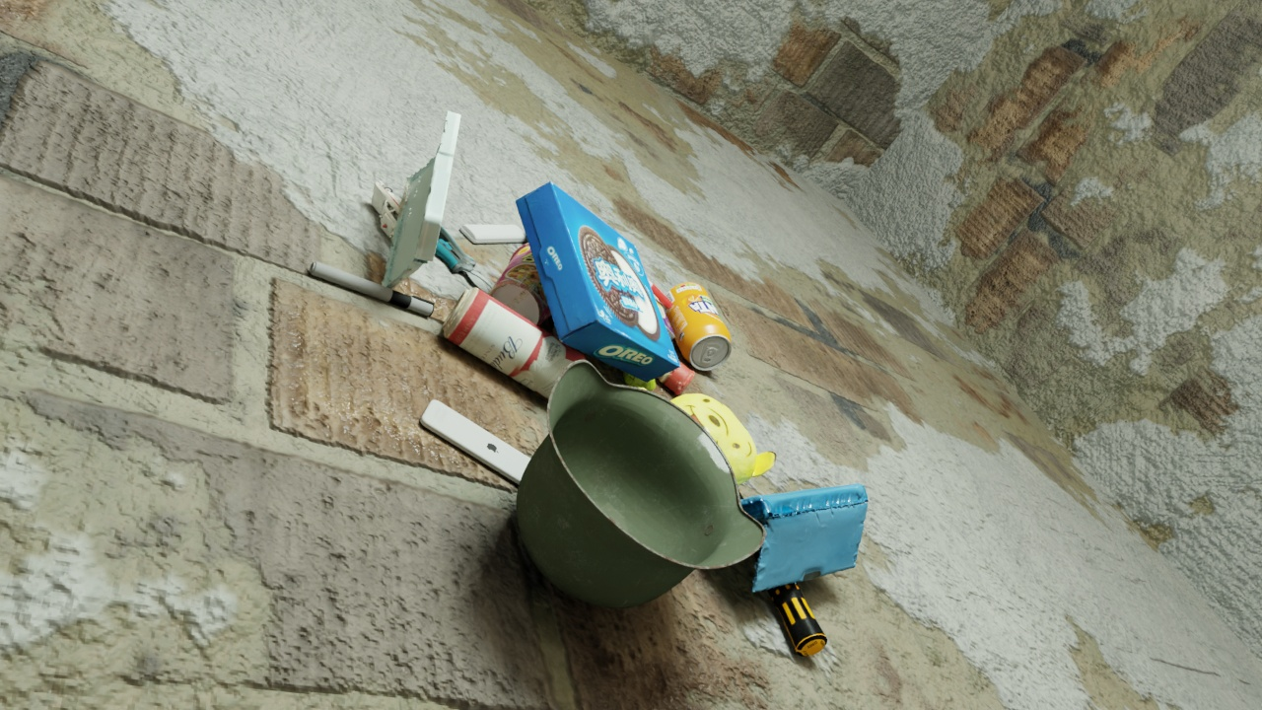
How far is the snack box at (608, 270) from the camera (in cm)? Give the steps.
Opposite edges: (561, 189), (622, 371)
Physical size ~ 23.8 cm
Apparent size = sqrt((622 - 561)**2 + (371 - 189)**2) = 192 px
Focal length ~ 900 px
Distance from the camera = focal length * physical size / apparent size = 900 * 23.8 / 192 = 111.6 cm
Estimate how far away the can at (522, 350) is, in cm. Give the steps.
Opposite edges: (454, 308), (561, 376)
Physical size ~ 14.4 cm
Apparent size = sqrt((561 - 454)**2 + (376 - 308)**2) = 127 px
Distance from the camera = focal length * physical size / apparent size = 900 * 14.4 / 127 = 102.0 cm
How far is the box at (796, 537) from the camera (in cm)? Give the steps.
Opposite edges: (742, 507), (866, 491)
Physical size ~ 14.1 cm
Apparent size = sqrt((866 - 742)**2 + (507 - 491)**2) = 125 px
Distance from the camera = focal length * physical size / apparent size = 900 * 14.1 / 125 = 101.5 cm
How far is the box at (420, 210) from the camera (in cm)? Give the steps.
Opposite edges: (447, 112), (409, 275)
Physical size ~ 19.2 cm
Apparent size = sqrt((447 - 409)**2 + (275 - 112)**2) = 167 px
Distance from the camera = focal length * physical size / apparent size = 900 * 19.2 / 167 = 103.5 cm
